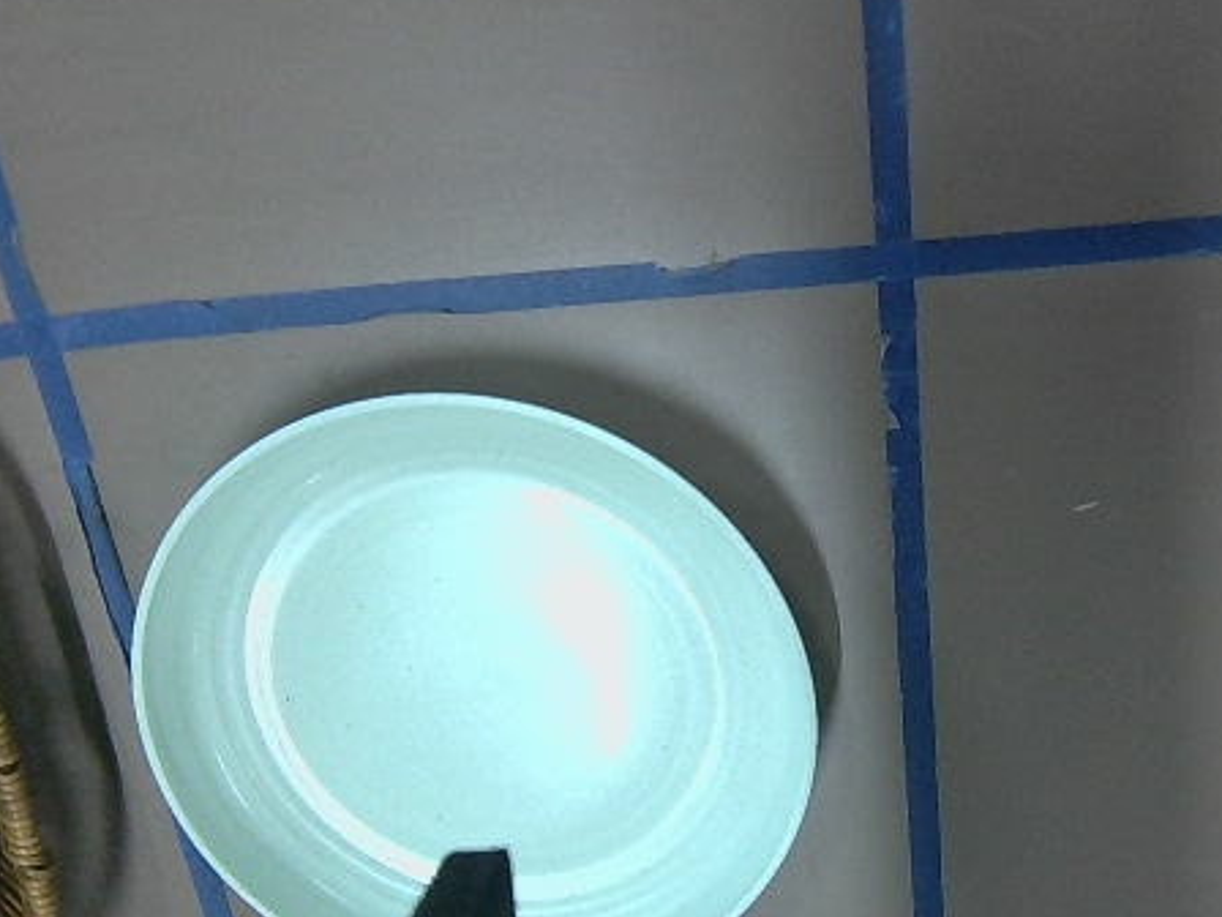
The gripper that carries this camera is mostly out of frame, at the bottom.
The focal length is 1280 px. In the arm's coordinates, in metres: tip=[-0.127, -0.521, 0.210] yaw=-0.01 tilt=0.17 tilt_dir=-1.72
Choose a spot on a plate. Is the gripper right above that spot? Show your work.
Plate: at (440, 623)
Where the gripper would land: (876, 431)
Offset right in the image ≈ -0.128 m
Offset up in the image ≈ -0.055 m
Image right, in the arm's axes = (cos(yaw), sin(yaw)) = (cos(-0.01), sin(-0.01)) = (1.000, -0.010)
Image up, in the arm's axes = (-sin(yaw), cos(yaw)) = (0.010, 1.000)
Move = offset right · image right + offset up · image up = -0.128 · (1.000, -0.010) + (-0.055) · (0.010, 1.000) = (-0.129, -0.054) m
Target = tip + move = (-0.127, -0.521) + (-0.129, -0.054) = (-0.256, -0.575) m
Distance to move = √((-0.129)² + (-0.054)²) = 0.140 m
Lined up (within 0.02 m)? 0.140 ≥ 0.02, so no
